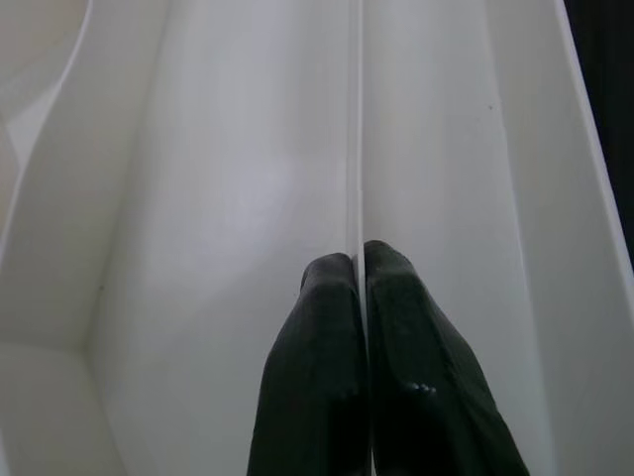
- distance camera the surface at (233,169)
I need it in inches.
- Around 5.5in
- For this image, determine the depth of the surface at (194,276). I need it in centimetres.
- Around 12.5cm
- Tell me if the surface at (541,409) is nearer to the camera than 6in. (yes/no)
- Yes
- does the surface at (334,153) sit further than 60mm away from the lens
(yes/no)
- Yes
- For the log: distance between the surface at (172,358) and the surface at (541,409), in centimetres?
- Around 10.2cm
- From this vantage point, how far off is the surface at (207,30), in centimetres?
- Around 17.2cm
